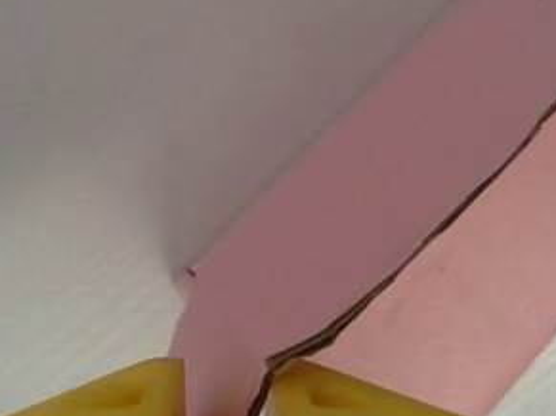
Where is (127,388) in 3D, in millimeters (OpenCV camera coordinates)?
(-16, 19, 83)

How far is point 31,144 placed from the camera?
0.677 feet

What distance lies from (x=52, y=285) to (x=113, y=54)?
6.7 cm

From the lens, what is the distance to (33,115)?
0.676ft

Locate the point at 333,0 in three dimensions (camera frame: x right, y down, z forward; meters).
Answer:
(0.017, -0.062, 0.222)

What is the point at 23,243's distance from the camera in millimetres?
207

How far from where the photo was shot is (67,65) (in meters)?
0.207

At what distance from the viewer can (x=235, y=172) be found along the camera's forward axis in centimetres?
21.8

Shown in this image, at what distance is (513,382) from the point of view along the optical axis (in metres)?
0.236

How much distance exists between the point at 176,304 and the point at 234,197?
0.034 metres

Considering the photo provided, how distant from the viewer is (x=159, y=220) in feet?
0.704

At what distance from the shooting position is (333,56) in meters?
0.223

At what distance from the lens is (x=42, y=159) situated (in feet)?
0.680

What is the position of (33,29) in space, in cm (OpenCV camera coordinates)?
(-7.0, -5.1, 20.5)

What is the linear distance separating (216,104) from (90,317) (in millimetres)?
70
